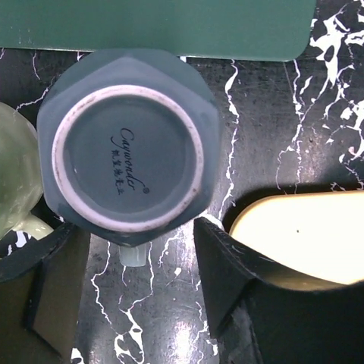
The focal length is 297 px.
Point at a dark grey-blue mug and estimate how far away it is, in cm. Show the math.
Pixel: (129, 148)
Opposite edges: (124, 49), (135, 246)
Span in pixels = sqrt((135 - 124)^2 + (246 - 49)^2) = 197 px
True span: about 6.6 cm
Distance = focal length * true span / span in pixels = 297 * 6.6 / 197 = 10.0 cm
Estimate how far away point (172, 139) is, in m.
0.09
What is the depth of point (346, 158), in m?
0.21
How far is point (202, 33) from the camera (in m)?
0.18
